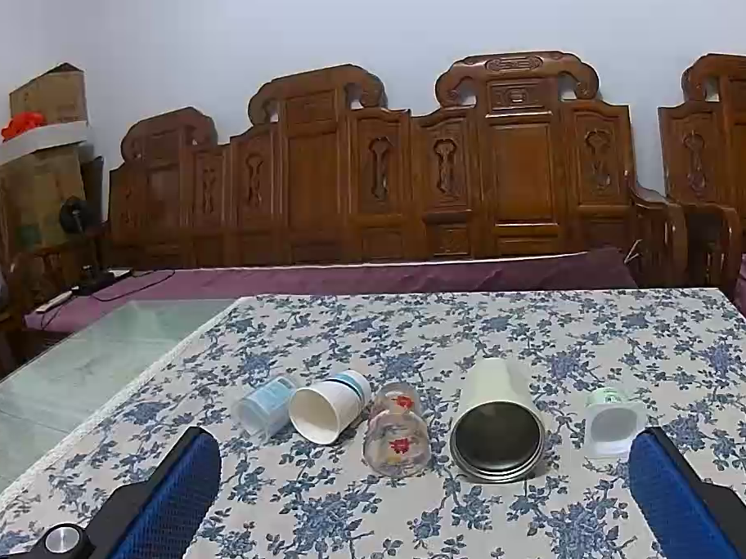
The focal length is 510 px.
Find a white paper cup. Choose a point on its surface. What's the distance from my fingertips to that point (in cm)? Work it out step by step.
Where the fingertips would meet: at (428, 432), depth: about 12.9 cm
White paper cup: at (325, 408), depth: about 54.0 cm
Ahead = object depth - fingertip depth = 54.0 - 12.9 = 41.1 cm
Right of the fingertips: about -11.1 cm
Down from the fingertips: about 9.0 cm
Straight-line distance = sqrt(ahead^2 + right^2 + down^2) = sqrt(41.1^2 + (-11.1)^2 + 9.0^2) = 43.5 cm
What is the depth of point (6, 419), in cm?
61.1
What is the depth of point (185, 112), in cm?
178.8
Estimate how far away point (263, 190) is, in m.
1.76
